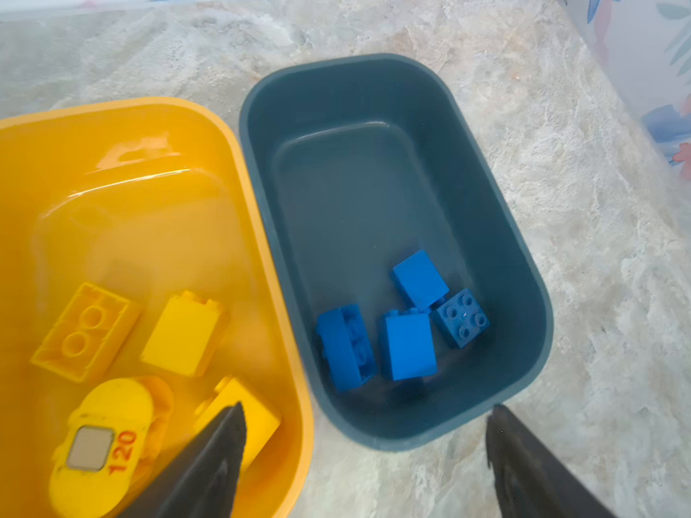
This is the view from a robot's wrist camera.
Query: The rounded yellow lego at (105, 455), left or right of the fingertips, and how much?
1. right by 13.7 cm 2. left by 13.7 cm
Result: 2
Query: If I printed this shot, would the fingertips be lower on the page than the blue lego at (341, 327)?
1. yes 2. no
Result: 1
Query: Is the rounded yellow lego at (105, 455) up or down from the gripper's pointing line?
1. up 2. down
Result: 2
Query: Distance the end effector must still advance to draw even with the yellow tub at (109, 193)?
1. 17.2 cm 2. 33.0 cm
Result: 1
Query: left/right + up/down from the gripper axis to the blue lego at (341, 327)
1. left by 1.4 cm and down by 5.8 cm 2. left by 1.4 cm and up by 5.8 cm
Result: 1
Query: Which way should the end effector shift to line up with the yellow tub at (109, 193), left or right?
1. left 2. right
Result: 1
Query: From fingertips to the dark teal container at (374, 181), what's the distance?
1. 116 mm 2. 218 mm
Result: 2
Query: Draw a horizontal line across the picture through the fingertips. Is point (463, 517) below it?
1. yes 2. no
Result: 1
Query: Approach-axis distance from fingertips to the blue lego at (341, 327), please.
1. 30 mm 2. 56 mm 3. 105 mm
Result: 3
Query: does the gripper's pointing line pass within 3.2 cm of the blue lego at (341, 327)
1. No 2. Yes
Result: 1
